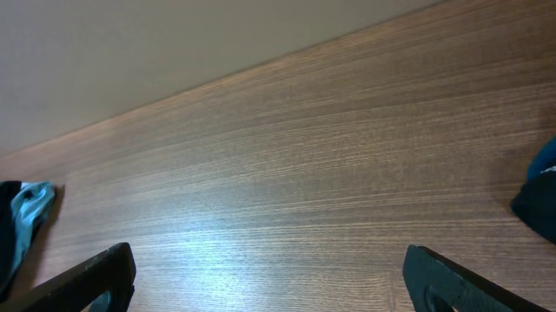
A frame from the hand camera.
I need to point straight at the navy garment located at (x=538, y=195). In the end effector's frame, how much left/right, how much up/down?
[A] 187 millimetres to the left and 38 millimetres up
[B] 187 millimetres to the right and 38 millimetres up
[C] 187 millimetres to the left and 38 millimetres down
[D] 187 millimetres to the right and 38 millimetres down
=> D
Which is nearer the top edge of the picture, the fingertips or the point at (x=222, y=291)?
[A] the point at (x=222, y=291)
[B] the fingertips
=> B
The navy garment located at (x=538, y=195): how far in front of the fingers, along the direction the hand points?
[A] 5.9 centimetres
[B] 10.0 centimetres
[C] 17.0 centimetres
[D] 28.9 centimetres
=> B
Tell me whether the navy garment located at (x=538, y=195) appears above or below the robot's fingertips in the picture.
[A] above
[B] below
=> A
